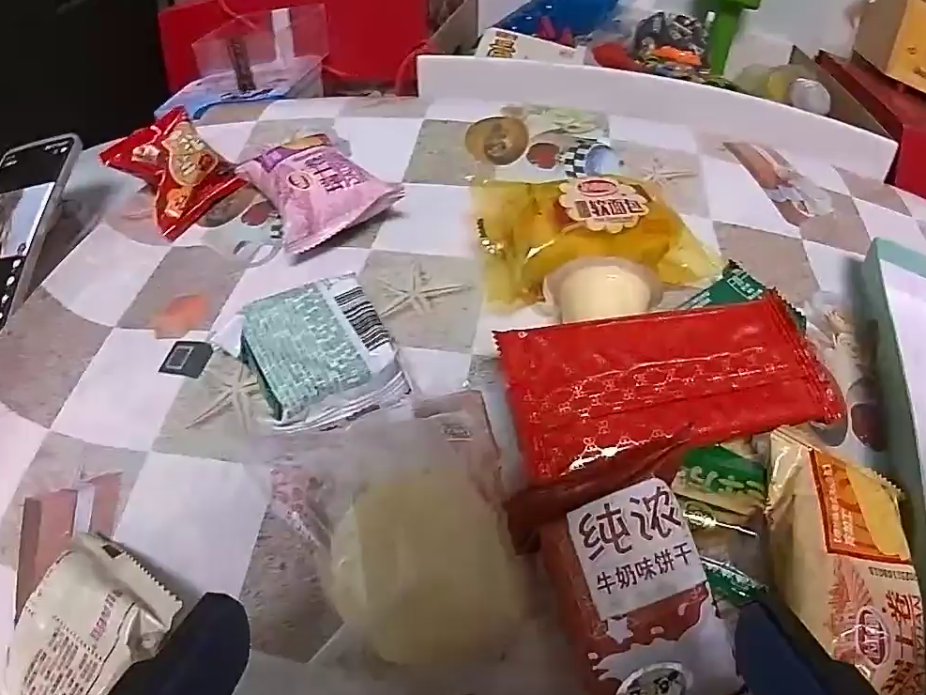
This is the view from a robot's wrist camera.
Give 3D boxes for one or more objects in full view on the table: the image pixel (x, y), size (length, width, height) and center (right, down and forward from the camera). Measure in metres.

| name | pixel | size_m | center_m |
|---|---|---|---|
| teal snack packet | [319, 353] | [0.058, 0.056, 0.029] | [-0.057, 0.007, 0.215] |

